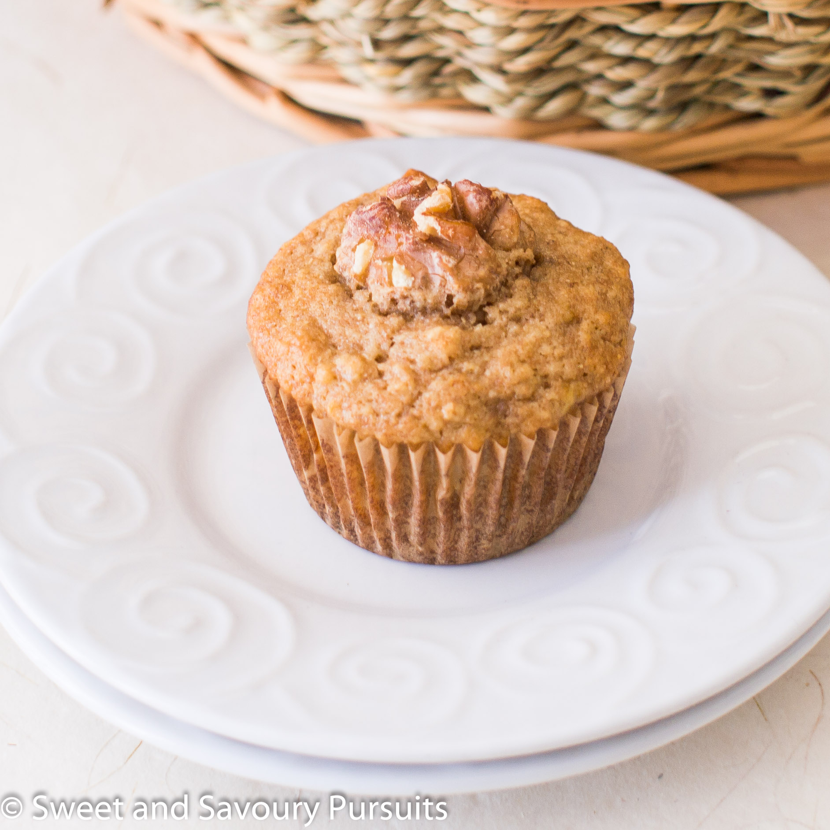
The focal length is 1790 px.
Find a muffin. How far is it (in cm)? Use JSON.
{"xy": [442, 364], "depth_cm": 32.5}
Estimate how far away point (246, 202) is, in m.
0.404
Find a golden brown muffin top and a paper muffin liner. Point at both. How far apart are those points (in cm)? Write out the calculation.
Golden brown muffin top: pixel (446, 346), depth ≈ 32.6 cm
Paper muffin liner: pixel (444, 480), depth ≈ 32.7 cm
Gap in the image plane ≈ 2.5 cm
Depth gap = 32.7 - 32.6 = 0.1 cm
Total distance = √(gap in the image plane² + depth gap²) = √(2.5² + 0.1²) = 2.5 cm
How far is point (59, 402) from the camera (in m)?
0.355
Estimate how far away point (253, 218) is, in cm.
40.1
